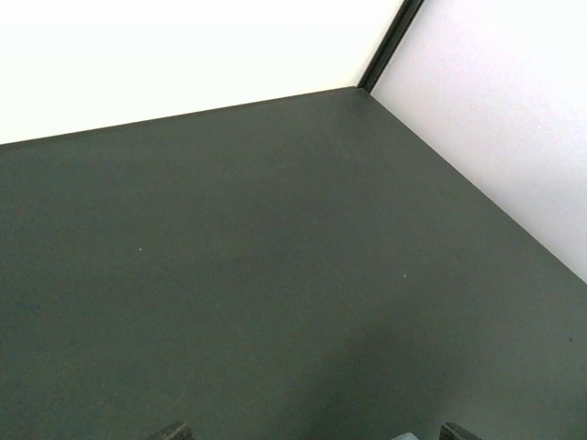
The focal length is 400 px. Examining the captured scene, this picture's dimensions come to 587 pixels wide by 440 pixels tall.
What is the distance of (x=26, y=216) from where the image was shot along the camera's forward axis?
1.306 ft

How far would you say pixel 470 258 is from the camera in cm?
62.5

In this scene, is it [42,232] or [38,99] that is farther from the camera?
[38,99]

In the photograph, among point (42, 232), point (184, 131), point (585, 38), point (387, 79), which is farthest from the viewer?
point (387, 79)

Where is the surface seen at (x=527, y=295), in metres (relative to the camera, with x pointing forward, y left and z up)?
(0.618, -0.378, -0.122)

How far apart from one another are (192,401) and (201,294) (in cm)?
10.6

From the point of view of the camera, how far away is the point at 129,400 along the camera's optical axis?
1.068 ft

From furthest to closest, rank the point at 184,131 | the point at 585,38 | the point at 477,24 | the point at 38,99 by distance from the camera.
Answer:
the point at 477,24 → the point at 585,38 → the point at 184,131 → the point at 38,99

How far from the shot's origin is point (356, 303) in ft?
1.57

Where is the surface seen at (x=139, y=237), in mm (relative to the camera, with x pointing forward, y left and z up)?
(429, 161, -19)

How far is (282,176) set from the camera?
0.59 metres

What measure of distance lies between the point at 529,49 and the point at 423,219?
0.38 metres

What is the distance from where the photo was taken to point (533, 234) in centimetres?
78.2

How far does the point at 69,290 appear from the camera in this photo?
367 mm

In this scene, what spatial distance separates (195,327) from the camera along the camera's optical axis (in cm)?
38.5

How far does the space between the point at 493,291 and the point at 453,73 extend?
45.9 cm

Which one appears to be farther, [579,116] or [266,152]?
[579,116]

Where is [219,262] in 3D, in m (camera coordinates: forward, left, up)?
(0.446, 0.081, -0.047)

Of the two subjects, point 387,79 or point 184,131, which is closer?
point 184,131

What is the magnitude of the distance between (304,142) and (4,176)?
40.6 cm

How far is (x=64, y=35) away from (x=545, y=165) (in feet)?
2.56

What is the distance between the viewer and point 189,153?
1.784 ft

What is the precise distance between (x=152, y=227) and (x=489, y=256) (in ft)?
1.73
